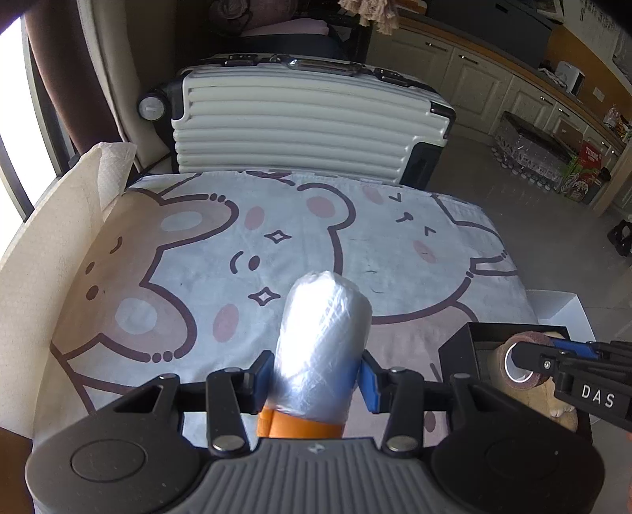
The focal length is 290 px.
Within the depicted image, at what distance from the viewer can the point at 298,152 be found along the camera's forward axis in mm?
480

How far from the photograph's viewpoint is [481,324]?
28.8cm

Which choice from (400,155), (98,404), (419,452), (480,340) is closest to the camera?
(419,452)

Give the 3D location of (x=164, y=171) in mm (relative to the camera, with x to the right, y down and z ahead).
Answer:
(-293, -185, 484)

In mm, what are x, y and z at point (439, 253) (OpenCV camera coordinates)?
(194, -21, 425)

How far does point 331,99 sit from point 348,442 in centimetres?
46.4

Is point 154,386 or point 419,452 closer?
point 419,452

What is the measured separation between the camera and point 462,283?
390 mm

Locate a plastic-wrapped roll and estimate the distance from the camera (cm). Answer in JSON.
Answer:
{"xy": [322, 344], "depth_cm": 11.5}

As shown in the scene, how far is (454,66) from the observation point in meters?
1.13

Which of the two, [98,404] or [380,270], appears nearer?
[98,404]

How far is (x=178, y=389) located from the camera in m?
0.08

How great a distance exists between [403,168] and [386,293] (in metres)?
0.28

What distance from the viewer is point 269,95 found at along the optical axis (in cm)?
39.2

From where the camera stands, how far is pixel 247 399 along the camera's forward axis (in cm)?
9.0

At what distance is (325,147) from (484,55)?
137.9cm

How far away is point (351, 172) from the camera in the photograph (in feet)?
1.71

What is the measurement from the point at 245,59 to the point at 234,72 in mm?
82
